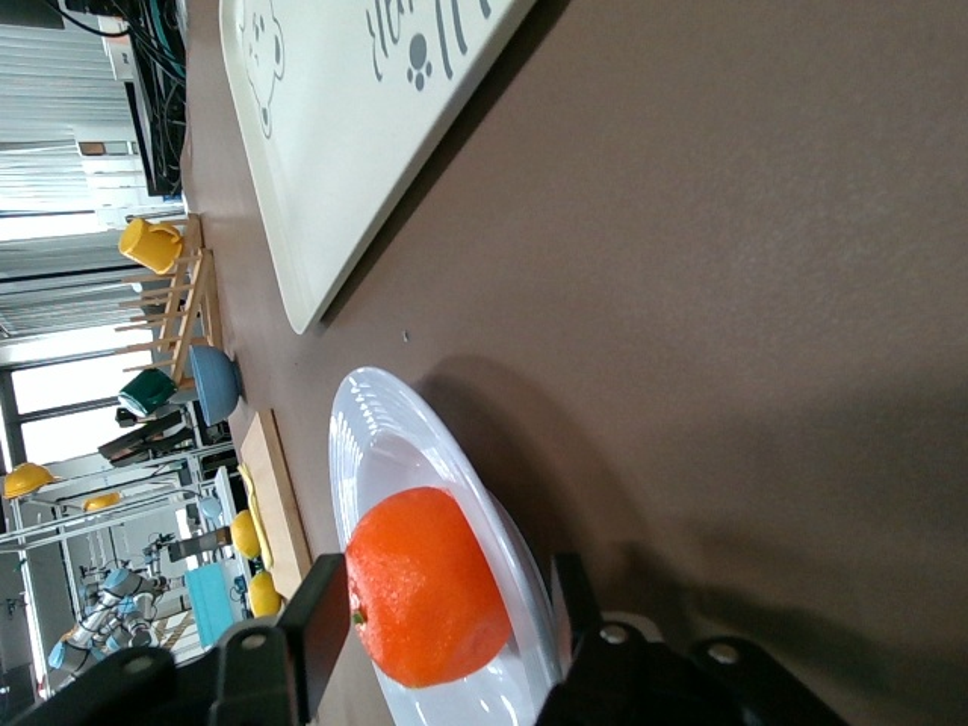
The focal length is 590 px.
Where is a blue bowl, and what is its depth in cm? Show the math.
Location: (217, 374)
Endpoints: (210, 346), (226, 418)
Apparent size = sqrt((226 - 210)^2 + (418 - 346)^2) = 74 px
True size: about 11.7 cm
Depth = focal length * true size / apparent size = 590 * 11.7 / 74 = 93.3 cm
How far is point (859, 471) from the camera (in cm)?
11.0
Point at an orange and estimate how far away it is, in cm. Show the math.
Location: (431, 623)
Endpoints: (380, 504), (459, 678)
Apparent size = sqrt((459 - 380)^2 + (678 - 504)^2) = 191 px
True size: about 6.5 cm
Depth = focal length * true size / apparent size = 590 * 6.5 / 191 = 20.1 cm
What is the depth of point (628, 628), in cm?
11.3
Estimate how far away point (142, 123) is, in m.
1.16
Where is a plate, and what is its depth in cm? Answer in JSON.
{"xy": [381, 465], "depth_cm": 28.5}
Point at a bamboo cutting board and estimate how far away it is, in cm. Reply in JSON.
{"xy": [263, 457], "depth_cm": 72.8}
